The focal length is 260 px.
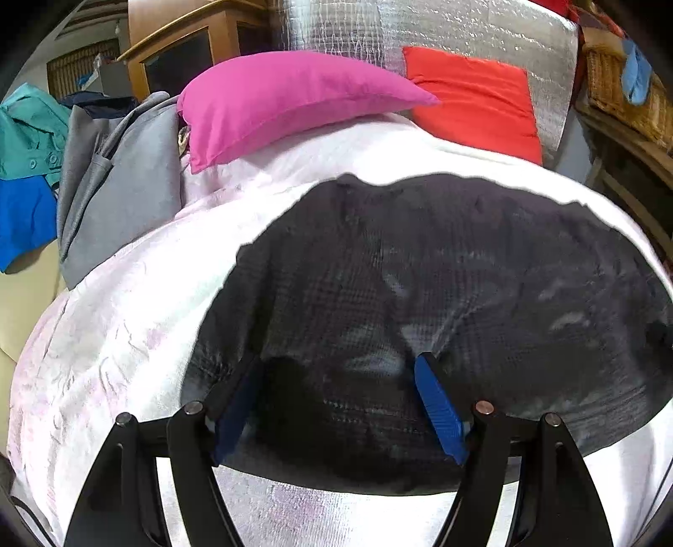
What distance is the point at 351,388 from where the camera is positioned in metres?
0.11

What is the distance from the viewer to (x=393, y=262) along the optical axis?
0.16 m

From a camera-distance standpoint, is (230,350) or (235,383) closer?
(235,383)

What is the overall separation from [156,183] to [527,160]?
781 mm

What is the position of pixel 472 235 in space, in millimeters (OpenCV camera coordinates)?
(103, -40, 174)

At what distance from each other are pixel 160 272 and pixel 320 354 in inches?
8.42

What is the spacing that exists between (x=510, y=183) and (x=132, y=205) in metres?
0.59

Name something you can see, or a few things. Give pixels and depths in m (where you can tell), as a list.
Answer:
- silver foil panel (420,30)
- red pillow (475,100): 0.450 m
- pink pillow (286,100): 0.231 m
- large dark grey-black garment (442,286): 0.146 m
- white bed cover (125,319): 0.185 m

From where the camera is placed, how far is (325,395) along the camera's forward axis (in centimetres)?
10.8

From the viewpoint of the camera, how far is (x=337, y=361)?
0.12 meters

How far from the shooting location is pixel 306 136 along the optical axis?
0.33 m

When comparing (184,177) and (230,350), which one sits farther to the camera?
(184,177)

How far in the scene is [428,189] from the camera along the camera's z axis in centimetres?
21.2

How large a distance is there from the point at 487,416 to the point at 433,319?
2.85 inches

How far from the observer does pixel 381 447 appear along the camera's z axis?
93mm

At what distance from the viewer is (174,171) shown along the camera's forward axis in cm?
31.6

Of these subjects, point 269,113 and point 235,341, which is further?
point 269,113

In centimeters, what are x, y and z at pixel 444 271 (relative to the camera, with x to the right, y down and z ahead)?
(6.8, -1.1, 15.3)
